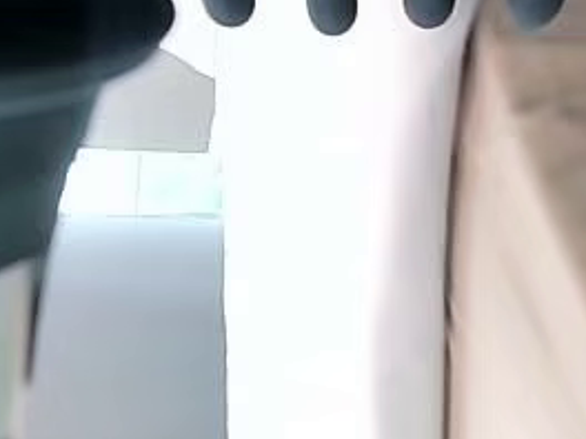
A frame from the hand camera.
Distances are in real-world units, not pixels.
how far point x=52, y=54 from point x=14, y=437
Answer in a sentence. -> It's about 6.1 centimeters.
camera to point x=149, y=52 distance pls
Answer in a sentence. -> Point x=149, y=52 sits about 7.8 centimeters away.
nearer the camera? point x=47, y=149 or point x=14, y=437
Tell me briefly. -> Closer: point x=47, y=149
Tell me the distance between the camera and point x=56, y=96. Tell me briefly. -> Somewhere near 7.2 centimeters.
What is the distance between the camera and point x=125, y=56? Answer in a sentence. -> I'd estimate 7.5 centimeters.
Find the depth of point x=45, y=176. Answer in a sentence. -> It's roughly 8.0 centimeters from the lens.
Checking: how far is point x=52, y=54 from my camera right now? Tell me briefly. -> About 6.9 centimeters.
